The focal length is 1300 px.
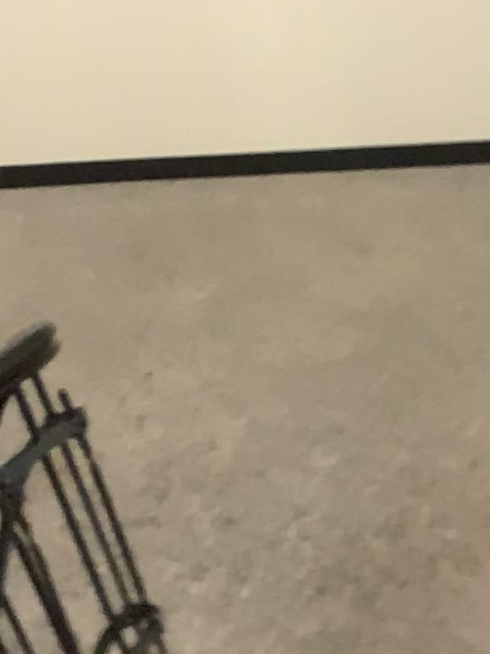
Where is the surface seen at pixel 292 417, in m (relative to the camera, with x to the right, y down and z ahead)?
(0.12, 0.23, 3.39)

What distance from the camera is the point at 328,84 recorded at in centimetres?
407

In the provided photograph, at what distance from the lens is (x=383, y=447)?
325cm

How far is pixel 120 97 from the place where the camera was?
426cm

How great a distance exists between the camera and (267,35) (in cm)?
400

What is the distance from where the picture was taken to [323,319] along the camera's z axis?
12.0ft

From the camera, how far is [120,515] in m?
3.27

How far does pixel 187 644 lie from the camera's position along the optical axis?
2856 mm

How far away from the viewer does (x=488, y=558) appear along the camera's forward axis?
2939 millimetres

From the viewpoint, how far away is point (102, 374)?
364 centimetres
